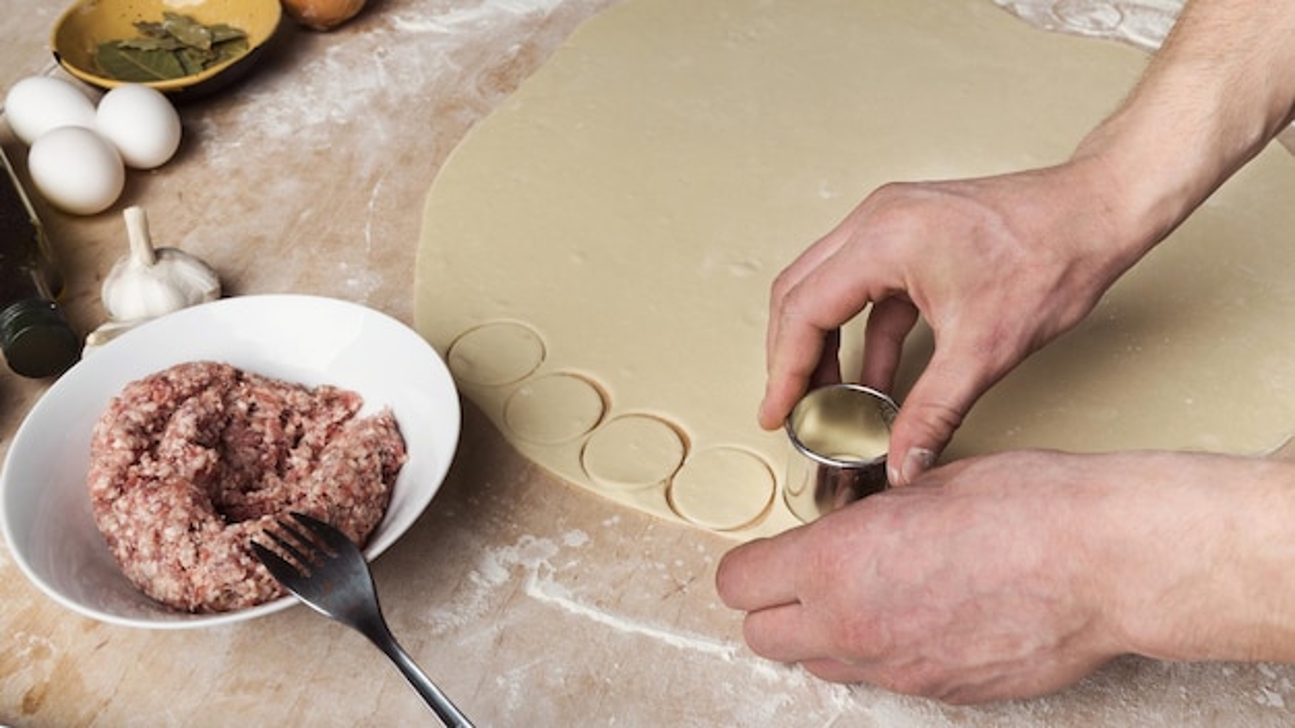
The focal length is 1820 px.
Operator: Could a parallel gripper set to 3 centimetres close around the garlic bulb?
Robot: No
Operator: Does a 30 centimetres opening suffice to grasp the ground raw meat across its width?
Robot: Yes
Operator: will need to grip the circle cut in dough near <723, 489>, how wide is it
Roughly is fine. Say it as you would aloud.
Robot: Five centimetres
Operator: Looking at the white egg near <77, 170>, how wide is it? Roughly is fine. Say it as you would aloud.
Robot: Four centimetres
